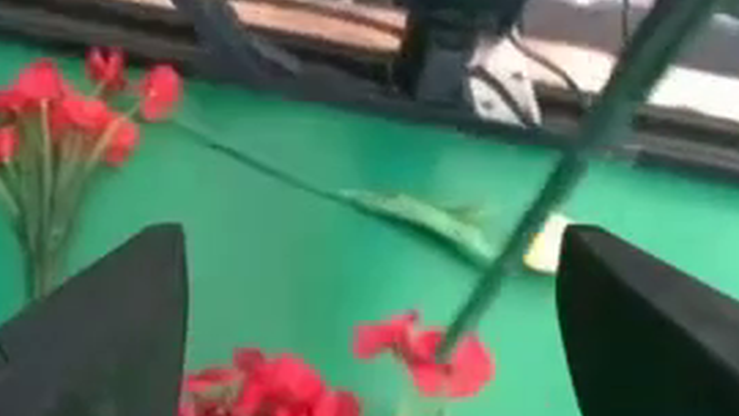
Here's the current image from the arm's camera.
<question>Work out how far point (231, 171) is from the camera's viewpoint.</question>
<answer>About 0.572 metres.</answer>
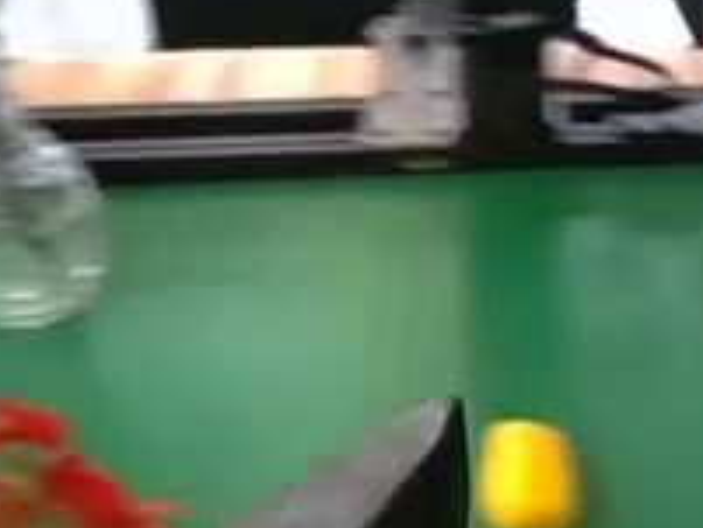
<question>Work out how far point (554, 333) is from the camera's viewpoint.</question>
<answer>About 0.540 metres.</answer>
